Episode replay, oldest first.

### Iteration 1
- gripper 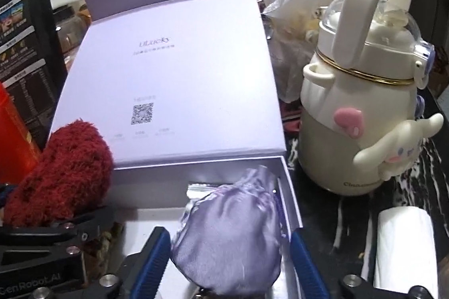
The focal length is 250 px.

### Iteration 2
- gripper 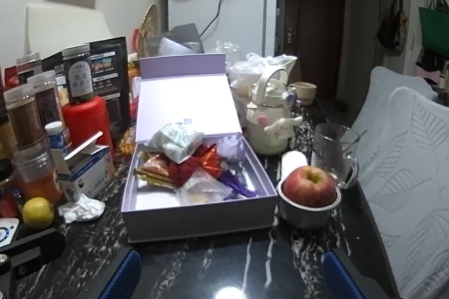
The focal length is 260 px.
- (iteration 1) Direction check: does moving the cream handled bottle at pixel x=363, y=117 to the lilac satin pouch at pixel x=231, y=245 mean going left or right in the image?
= left
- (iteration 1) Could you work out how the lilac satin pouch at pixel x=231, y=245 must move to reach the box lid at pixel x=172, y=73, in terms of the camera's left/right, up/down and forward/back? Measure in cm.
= left: 5.3, up: 12.2 and forward: 9.1
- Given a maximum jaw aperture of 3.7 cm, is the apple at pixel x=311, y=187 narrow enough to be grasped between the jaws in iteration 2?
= no
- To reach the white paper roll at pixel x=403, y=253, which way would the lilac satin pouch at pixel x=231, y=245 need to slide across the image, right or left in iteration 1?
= right
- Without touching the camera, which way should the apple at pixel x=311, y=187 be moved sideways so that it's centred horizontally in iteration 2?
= left
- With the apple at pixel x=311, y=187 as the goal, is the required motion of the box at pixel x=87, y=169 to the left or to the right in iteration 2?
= right
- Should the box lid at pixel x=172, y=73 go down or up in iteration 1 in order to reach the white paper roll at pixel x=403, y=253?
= down
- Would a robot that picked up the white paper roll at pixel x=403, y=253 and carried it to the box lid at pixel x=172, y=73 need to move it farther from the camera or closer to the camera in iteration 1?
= farther
